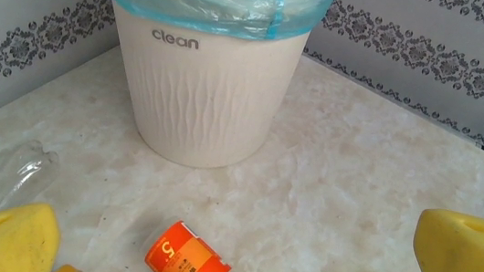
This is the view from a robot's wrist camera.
how far do my fingers have to go to hit the label seen at <180, 258>, each way
(in centimeters) Return JSON. Positive means right and down and forward. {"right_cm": -6, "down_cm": 24, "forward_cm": 18}
